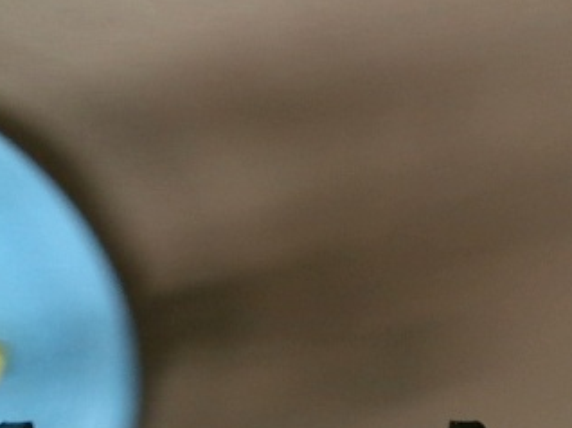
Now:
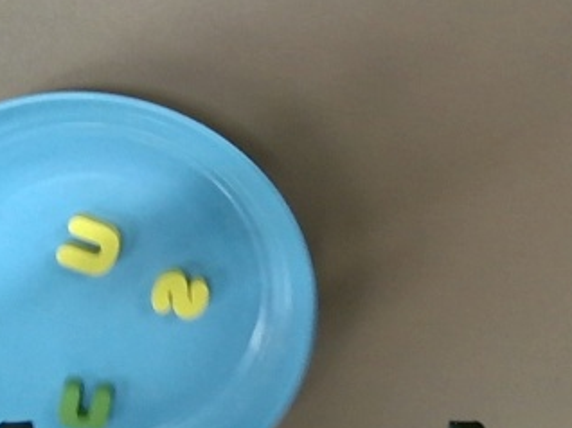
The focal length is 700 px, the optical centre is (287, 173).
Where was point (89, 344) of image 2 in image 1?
out of view
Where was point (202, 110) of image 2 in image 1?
[31, 113]
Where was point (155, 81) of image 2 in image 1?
out of view
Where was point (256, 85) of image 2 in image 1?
[112, 91]
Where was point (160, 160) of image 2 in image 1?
out of view
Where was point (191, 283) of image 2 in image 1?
out of view
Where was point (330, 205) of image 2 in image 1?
[196, 275]
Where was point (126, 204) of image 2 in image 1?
out of view
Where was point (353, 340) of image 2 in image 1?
out of view
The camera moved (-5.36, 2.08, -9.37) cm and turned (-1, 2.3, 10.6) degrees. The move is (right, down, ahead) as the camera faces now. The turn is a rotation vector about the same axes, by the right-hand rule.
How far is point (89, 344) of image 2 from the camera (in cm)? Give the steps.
In image 1: out of view, so can't triangulate
Estimated depth ~ 32.0 cm
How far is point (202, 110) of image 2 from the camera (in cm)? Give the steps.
In image 1: (31, 113)
Lens distortion: small
Corrected for the turn = (31, 113) rotated by (1, -2.3, -10.6) degrees = (-9, 151)
Shift in x = -9 - 202 = -211 px
Pixels from centre = -9 - 287 = -296 px
Depth = (focal length * move right - pixels from centre * move ahead) / shift = (700 * (-5.36) - (-296) * (-9.37)) / (-211) = (-3752 - 2773.52) / (-211) = -6525.52 / (-211) = 30.9 cm
